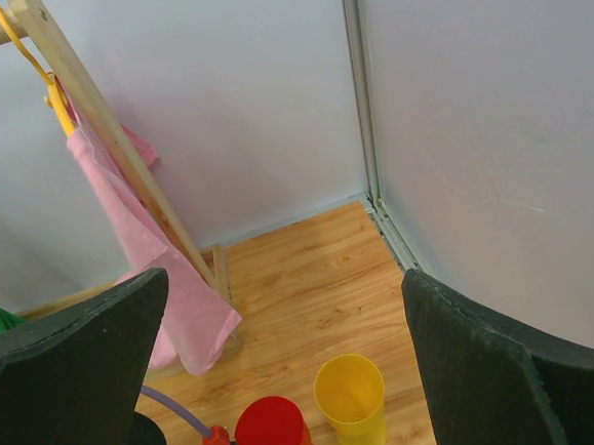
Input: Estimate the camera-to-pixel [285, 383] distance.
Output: 0.660 m, roughly.
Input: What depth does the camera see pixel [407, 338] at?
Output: Estimated at 0.666 m.
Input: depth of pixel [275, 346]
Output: Maybe 0.715 m.
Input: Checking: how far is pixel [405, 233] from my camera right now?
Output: Depth: 0.856 m.
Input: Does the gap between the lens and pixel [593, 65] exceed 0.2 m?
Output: Yes.
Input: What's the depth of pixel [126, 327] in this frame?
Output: 0.117 m or so.
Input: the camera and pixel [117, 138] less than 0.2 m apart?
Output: No.
